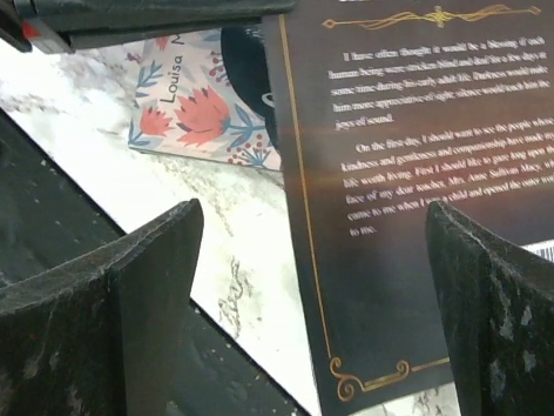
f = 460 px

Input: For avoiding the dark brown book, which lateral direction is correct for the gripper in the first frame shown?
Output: left
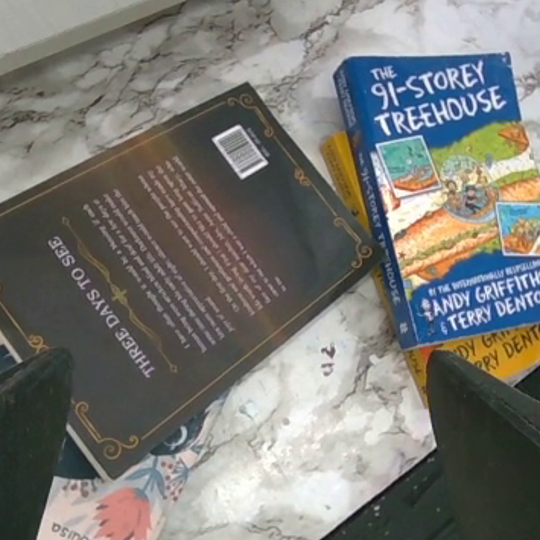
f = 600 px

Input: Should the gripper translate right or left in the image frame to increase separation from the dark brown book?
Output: right
